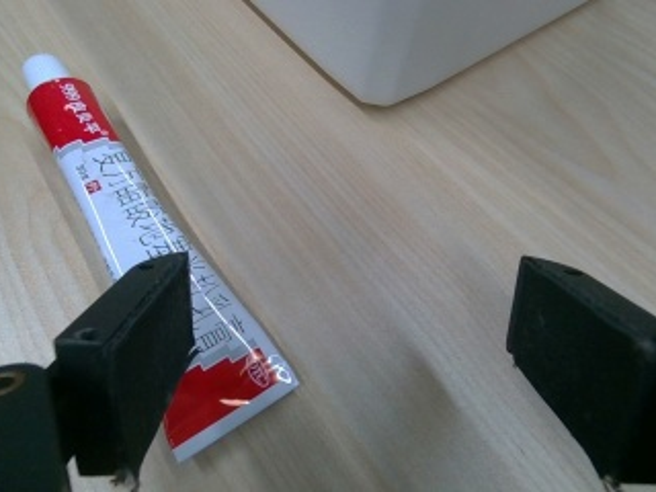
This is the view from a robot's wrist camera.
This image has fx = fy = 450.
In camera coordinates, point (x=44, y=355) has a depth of 11.6 centimetres.
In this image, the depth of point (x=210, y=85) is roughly 16.8 centimetres.
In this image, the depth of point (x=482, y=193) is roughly 15.9 centimetres.
